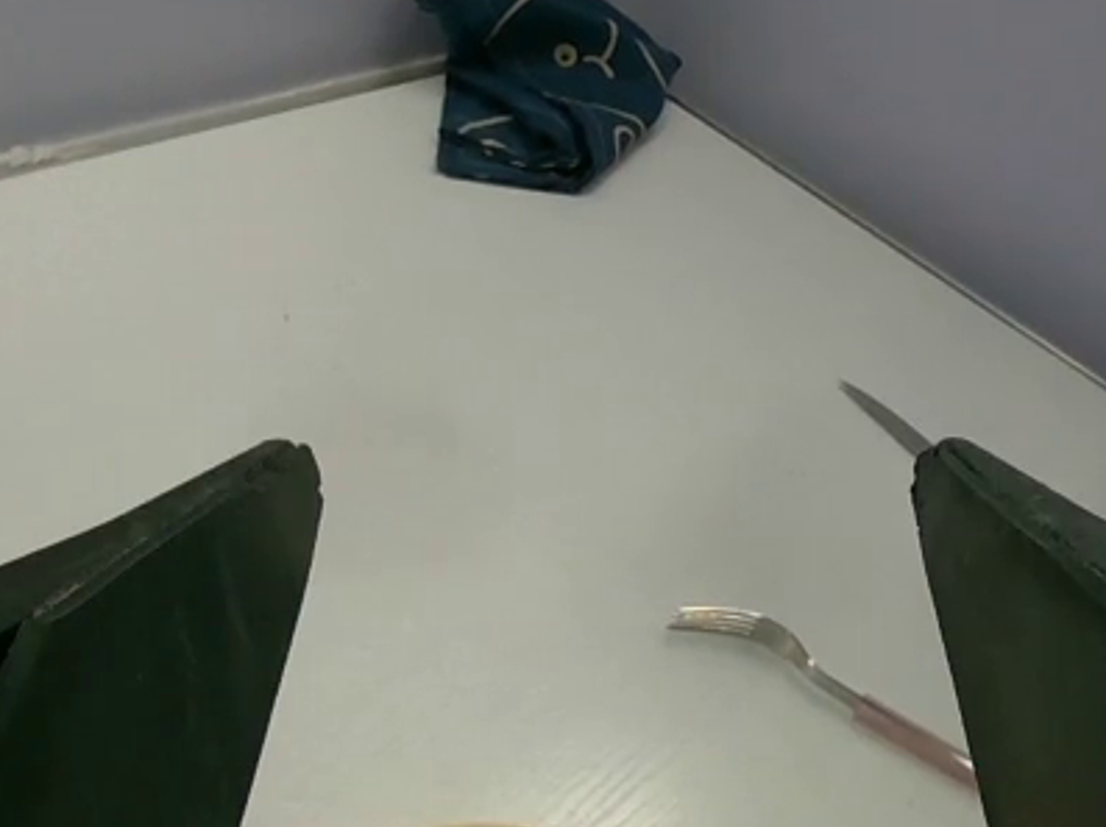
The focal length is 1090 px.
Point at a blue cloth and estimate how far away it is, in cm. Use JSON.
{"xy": [558, 79], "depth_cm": 87.6}
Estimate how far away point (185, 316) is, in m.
0.611
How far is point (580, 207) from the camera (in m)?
0.806
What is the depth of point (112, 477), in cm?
51.7
